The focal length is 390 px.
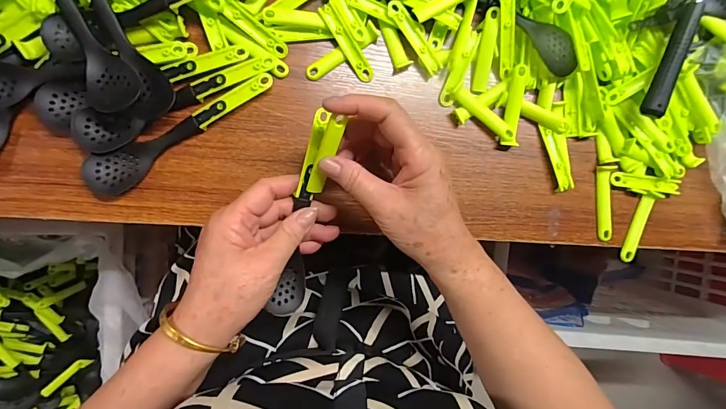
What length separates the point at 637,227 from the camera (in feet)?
1.318

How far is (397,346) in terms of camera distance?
0.406 m

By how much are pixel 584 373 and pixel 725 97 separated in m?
0.309

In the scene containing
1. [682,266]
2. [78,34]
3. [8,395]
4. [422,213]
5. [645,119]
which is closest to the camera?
[422,213]

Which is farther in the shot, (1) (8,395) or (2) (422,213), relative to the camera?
(1) (8,395)

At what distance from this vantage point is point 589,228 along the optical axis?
0.400 meters

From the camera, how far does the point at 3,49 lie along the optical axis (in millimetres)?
323

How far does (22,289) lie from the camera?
2.345ft

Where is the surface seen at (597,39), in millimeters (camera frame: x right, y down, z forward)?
(221, -156, 367)

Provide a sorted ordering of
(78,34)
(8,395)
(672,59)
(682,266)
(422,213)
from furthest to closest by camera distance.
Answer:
(682,266), (8,395), (672,59), (78,34), (422,213)

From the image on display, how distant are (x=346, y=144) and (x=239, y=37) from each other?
0.144 m

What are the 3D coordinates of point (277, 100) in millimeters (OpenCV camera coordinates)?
(-80, -96, 361)

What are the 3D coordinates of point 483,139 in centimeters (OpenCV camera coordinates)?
(12.1, -6.5, 38.9)

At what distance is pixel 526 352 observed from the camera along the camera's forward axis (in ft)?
0.981

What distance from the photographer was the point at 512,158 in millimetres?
390

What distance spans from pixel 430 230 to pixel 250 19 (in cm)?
24.2

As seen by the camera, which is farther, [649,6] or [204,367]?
[649,6]

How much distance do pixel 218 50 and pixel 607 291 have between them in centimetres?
111.2

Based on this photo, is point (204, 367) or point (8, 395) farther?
point (8, 395)

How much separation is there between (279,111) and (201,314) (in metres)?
0.190

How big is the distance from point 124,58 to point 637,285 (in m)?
1.185

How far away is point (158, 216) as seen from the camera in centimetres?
35.0

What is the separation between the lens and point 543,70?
378 mm
